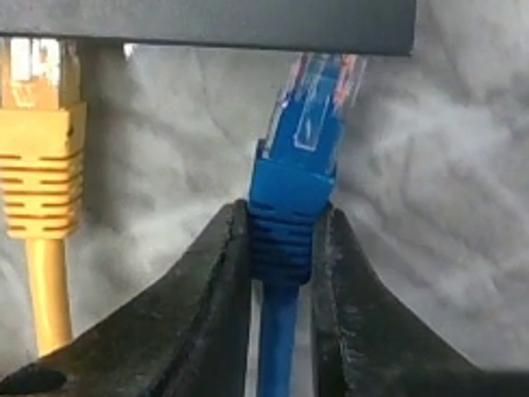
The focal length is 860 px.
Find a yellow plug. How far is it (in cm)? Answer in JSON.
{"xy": [42, 113], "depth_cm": 13.4}
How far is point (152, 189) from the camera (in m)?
0.152
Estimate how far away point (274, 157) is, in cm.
13.6
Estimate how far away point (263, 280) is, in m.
0.141
